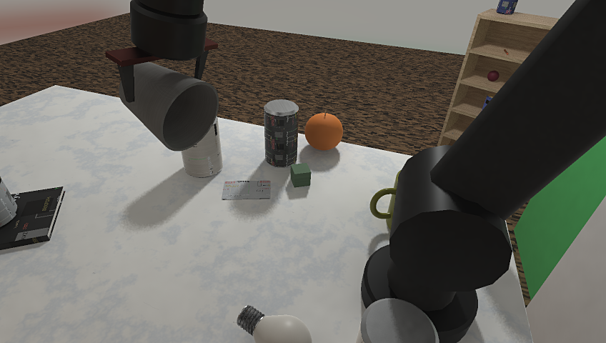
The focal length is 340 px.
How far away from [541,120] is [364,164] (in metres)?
0.462

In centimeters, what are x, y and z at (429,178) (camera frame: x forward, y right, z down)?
(34.7, 12.8, 0.7)

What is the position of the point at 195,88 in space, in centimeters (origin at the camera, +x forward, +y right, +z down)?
(41.4, -13.0, -10.0)

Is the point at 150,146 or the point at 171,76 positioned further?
the point at 150,146

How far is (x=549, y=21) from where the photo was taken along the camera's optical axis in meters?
1.746

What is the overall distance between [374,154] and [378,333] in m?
0.500

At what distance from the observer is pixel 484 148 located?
290mm

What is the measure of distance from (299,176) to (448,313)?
328 mm

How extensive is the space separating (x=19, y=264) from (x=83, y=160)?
0.263 meters

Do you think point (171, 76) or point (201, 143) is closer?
point (171, 76)

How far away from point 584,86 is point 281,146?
1.592 feet

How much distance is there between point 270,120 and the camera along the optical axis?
634 millimetres

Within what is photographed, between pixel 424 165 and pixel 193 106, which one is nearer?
pixel 424 165

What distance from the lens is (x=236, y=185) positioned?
640 mm

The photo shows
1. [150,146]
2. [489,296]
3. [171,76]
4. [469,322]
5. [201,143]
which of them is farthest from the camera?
[150,146]

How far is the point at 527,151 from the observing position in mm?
269

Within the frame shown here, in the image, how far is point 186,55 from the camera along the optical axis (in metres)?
0.342

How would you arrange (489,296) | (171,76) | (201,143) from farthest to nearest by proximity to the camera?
(201,143)
(489,296)
(171,76)

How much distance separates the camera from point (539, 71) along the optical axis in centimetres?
25.5

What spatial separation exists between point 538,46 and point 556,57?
26mm

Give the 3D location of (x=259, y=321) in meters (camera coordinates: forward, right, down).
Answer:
(0.377, -0.047, 0.165)

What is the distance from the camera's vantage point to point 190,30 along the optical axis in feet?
1.080

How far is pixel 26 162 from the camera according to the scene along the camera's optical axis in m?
0.673
